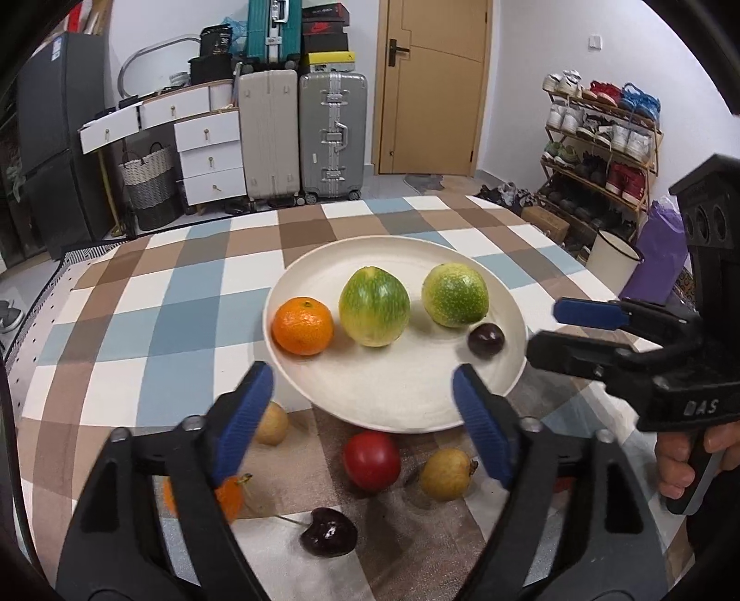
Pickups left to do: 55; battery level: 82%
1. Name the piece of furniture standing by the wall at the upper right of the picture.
a shoe rack
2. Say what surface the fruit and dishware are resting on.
a table with a checkered cloth
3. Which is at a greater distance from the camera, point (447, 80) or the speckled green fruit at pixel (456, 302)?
point (447, 80)
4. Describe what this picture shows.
A gripper faces a checkered table with a cream plate of fruit and more fruit scattered in front of it, while suitcases, drawers, a door and a shoe rack stand in the background.
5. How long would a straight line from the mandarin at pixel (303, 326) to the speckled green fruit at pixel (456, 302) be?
about 12.1cm
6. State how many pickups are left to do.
There are 55 pickups left to do.
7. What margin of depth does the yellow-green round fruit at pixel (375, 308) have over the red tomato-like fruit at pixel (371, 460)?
about 6.2cm
